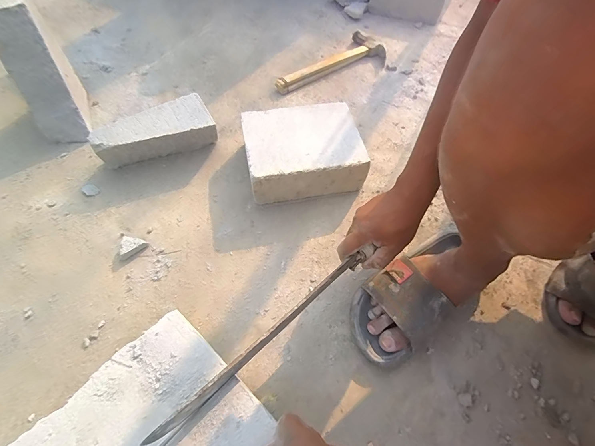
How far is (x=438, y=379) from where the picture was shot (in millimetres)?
422

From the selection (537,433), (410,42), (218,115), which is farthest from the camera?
(410,42)

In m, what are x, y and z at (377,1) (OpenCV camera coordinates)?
(0.232, -0.642, 0.899)

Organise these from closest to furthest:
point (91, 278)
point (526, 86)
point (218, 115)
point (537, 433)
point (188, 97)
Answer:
1. point (526, 86)
2. point (537, 433)
3. point (91, 278)
4. point (188, 97)
5. point (218, 115)

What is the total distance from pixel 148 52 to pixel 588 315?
103.9 cm

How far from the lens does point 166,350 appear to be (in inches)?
13.80

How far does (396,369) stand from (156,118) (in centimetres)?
55.3

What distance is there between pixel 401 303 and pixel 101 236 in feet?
1.580

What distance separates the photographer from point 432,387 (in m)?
0.417

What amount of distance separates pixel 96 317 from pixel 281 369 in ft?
0.902

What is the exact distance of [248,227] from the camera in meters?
0.530

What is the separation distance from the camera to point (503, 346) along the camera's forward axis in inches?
17.51

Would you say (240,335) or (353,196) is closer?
(240,335)

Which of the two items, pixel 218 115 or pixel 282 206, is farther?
pixel 218 115

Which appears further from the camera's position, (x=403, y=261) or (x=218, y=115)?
(x=218, y=115)

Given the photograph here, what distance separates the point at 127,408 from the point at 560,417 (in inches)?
20.68

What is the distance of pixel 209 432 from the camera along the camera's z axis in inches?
12.32

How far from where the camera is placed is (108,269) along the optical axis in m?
0.484

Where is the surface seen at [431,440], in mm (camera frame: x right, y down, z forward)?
(164, 267, 382)

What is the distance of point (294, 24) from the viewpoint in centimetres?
88.5

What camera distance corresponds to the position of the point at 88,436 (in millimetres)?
307

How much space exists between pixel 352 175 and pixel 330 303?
0.712 ft

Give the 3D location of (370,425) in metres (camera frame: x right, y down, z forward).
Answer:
(0.091, 0.253, 0.387)
